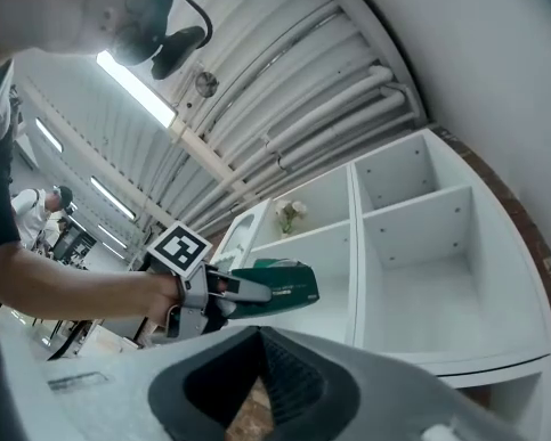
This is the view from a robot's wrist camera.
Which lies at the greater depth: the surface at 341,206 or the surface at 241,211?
surface at 241,211
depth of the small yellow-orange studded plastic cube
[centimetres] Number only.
Not in view.
